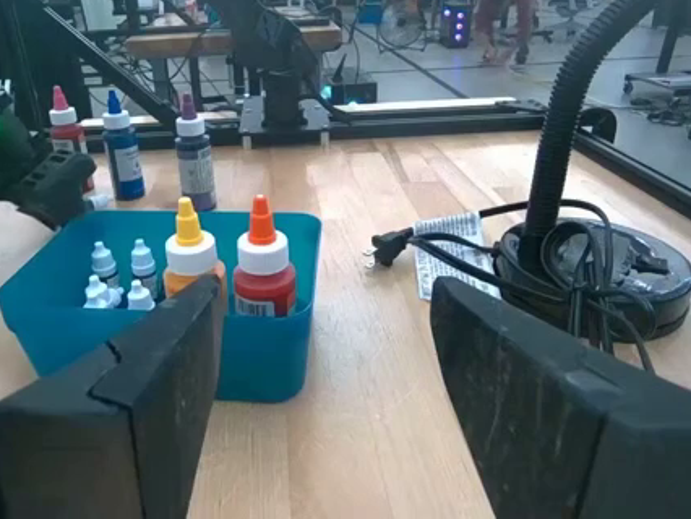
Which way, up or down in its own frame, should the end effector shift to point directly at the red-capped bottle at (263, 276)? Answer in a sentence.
Go down.

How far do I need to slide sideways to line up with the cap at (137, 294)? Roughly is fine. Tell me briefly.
Probably 0.11 meters left.

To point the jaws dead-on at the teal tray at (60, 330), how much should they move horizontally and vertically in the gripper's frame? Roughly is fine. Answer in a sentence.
Go 0.13 meters left and 0.10 meters down.

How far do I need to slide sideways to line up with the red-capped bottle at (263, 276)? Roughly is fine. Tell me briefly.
Probably 0.02 meters left.

